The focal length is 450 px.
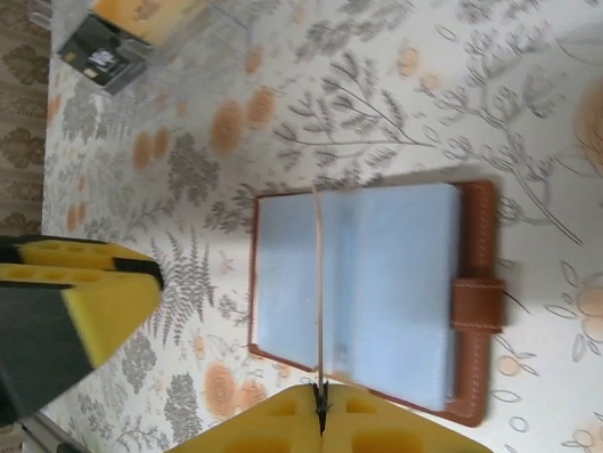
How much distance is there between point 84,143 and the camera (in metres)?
0.57

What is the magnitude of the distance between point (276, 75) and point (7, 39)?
65.6 centimetres

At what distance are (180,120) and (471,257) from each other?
293mm

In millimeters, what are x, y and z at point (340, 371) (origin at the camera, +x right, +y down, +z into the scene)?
(20, 74, 224)

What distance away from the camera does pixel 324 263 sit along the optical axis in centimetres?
23.8

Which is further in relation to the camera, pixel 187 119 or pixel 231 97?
pixel 187 119

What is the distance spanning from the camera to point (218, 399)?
1.058 ft

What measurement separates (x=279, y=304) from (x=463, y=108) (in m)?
0.14

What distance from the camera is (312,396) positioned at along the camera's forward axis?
0.08 metres

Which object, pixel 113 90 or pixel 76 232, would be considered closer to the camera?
pixel 113 90

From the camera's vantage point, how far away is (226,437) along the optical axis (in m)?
0.07

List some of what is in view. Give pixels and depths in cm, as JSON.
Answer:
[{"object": "card", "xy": [317, 284], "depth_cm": 23.3}, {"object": "box", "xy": [130, 10], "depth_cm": 33.4}]

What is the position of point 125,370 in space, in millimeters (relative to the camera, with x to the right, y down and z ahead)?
(-174, 142, 441)

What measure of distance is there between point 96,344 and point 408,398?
13.0 cm

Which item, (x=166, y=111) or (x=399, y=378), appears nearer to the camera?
(x=399, y=378)

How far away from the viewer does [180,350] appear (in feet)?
1.20

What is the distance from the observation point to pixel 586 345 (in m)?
0.16

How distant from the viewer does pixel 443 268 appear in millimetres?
181
